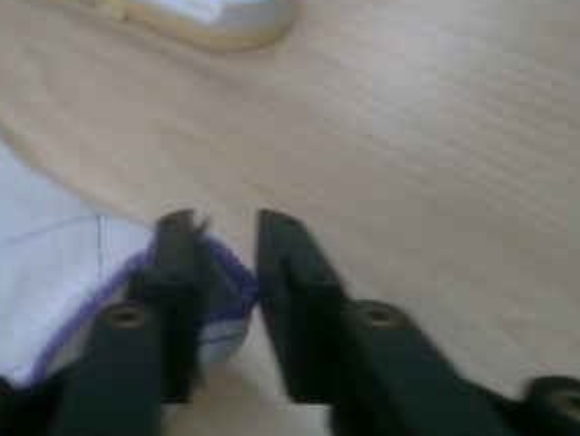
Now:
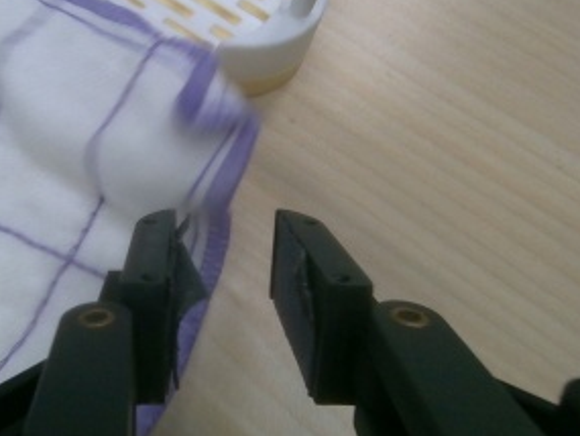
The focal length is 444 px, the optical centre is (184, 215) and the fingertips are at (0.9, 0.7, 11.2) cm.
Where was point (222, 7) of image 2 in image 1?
out of view
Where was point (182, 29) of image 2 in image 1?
[196, 5]
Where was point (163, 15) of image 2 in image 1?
out of view
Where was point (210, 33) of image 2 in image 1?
[218, 5]
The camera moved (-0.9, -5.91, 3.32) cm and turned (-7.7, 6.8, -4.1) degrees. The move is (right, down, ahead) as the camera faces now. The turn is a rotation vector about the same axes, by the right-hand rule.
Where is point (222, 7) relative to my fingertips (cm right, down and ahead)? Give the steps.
Match in image 1: out of view, so can't triangulate
Estimated depth ≈ 16.5 cm
Right of the camera = (x - centre x) * depth / focal length = (222 - 184) * 16.5 / 444 = 1.4 cm
Down from the camera = (y - centre y) * depth / focal length = (7 - 215) * 16.5 / 444 = -7.7 cm
Offset = (right, down, depth) - fingertips = (1.4, -7.7, 16.5) - (0.9, 0.7, 11.2) = (0.5, -8.4, 5.3) cm
Between the fingers? no
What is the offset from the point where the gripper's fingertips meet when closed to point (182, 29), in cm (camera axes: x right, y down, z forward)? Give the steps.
Match in image 1: (196, 5)
Lens distortion: small
Without the rotation = (196, 5) rotated by (7.7, -6.8, 4.1) degrees = (161, -74)
Parallax in y = -74 - 29 = -103 px
Pixels from centre = -74 - 215 = -289 px
Depth = (focal length * move down - pixels from centre * move ahead) / parallax = (444 * (-5.91) - (-289) * 3.32) / (-103) = (-2624.04 - (-959.48)) / (-103) = -1664.56 / (-103) = 16.2 cm
Right of the camera = (x - centre x) * depth / focal length = (182 - 184) * 16.2 / 444 = -0.1 cm
Down from the camera = (y - centre y) * depth / focal length = (29 - 215) * 16.2 / 444 = -6.8 cm
Offset = (right, down, depth) - fingertips = (-0.1, -6.8, 16.2) - (0.9, 0.7, 11.2) = (-1.0, -7.5, 5.0) cm
Between the fingers? no
